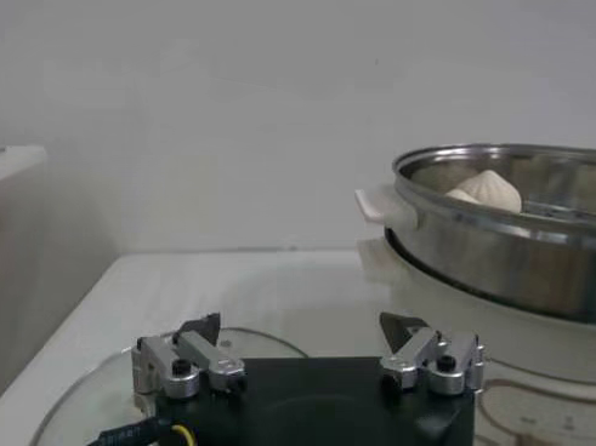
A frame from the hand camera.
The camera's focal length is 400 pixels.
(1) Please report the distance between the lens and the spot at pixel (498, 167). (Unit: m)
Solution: 0.504
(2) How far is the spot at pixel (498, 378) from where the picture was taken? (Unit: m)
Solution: 0.332
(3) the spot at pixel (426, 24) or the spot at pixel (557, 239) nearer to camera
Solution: spot at pixel (557, 239)
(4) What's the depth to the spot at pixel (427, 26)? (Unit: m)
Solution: 0.615
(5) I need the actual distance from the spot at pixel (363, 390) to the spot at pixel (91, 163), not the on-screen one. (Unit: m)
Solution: 0.654
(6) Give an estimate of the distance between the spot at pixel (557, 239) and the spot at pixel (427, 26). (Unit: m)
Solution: 0.464
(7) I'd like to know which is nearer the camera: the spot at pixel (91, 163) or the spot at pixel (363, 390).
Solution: spot at pixel (363, 390)
